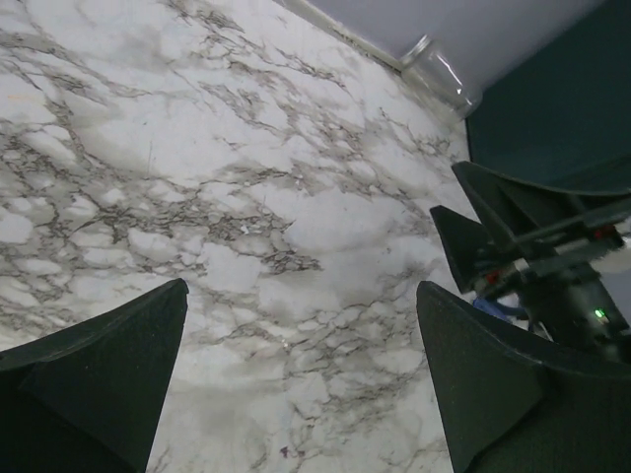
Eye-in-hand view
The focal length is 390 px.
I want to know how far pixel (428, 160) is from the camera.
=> Around 0.565 m.
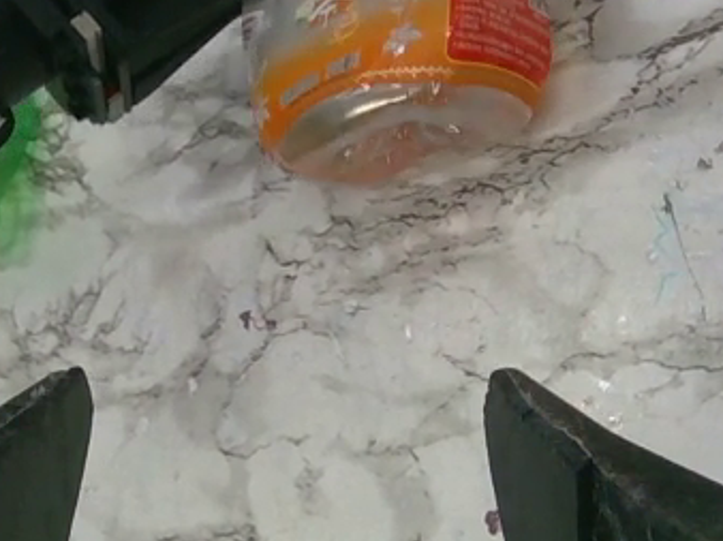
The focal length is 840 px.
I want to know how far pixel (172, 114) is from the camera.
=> Around 0.452 m.
